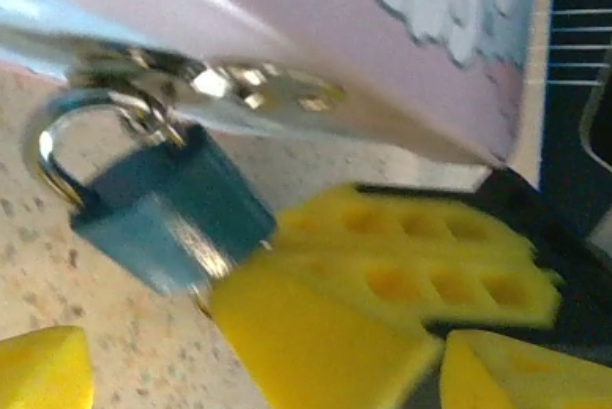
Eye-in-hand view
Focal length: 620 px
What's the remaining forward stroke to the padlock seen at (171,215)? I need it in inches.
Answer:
0.3
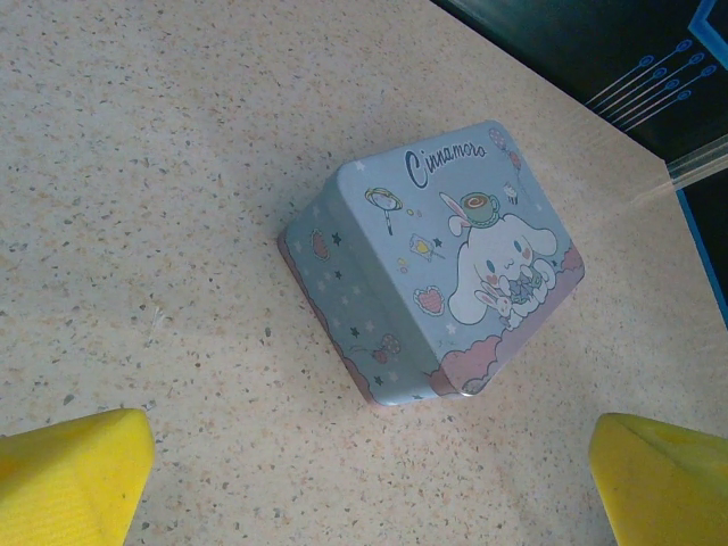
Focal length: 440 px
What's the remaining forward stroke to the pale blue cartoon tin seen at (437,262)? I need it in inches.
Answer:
5.5
